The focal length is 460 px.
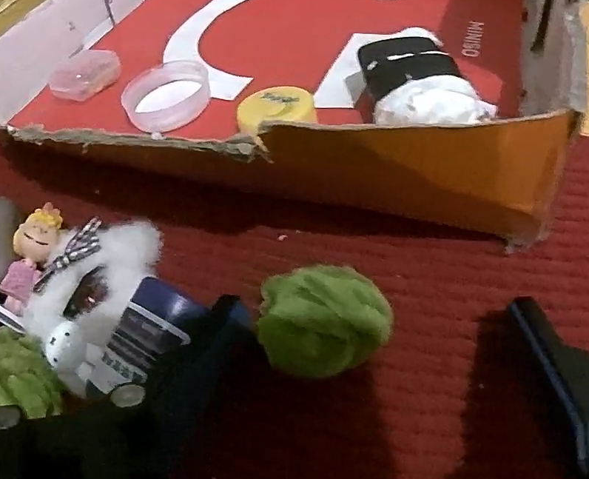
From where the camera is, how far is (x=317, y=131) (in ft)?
0.322

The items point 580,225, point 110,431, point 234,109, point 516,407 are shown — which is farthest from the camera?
point 234,109

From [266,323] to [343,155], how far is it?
0.141ft

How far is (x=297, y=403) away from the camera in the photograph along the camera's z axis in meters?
0.121

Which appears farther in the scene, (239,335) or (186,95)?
(186,95)

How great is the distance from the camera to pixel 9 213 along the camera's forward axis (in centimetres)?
16.8

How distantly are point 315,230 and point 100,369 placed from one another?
81 millimetres

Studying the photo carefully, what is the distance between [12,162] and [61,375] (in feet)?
0.482

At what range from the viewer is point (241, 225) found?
0.159 m

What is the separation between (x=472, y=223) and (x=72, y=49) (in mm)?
264

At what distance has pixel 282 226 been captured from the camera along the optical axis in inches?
6.13

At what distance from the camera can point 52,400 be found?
12.1 centimetres

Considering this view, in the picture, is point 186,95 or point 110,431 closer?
point 110,431

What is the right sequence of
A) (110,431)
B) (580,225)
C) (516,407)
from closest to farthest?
(110,431)
(516,407)
(580,225)

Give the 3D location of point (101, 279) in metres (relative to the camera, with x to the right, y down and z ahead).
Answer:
(-0.065, 0.014, 0.144)

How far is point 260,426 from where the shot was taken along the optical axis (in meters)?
0.119

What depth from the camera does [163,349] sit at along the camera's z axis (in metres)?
0.109

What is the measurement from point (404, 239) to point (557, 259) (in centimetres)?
5.0

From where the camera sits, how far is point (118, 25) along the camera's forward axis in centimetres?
27.6

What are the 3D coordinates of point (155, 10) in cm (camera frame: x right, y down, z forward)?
(-10.2, -15.2, 27.8)

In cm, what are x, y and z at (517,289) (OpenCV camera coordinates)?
(6.5, 1.6, 12.4)

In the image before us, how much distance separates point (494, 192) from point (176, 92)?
0.148 metres

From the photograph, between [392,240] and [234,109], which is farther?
[234,109]
